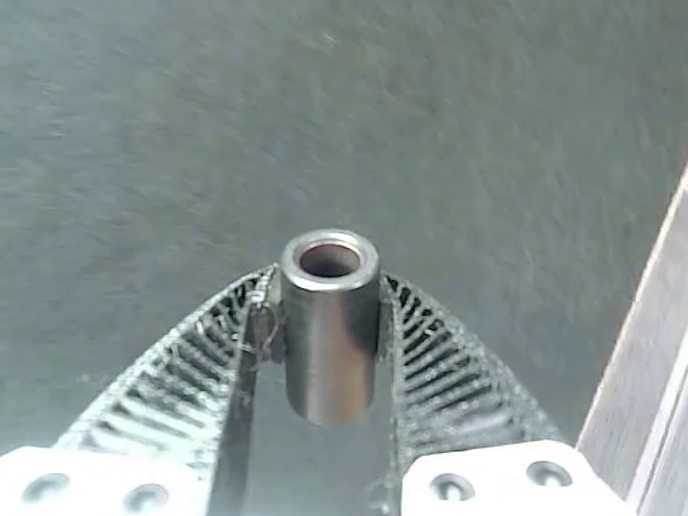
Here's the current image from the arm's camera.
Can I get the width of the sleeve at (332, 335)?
approx. 1.9 centimetres

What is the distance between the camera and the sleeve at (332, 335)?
approx. 11.6 centimetres

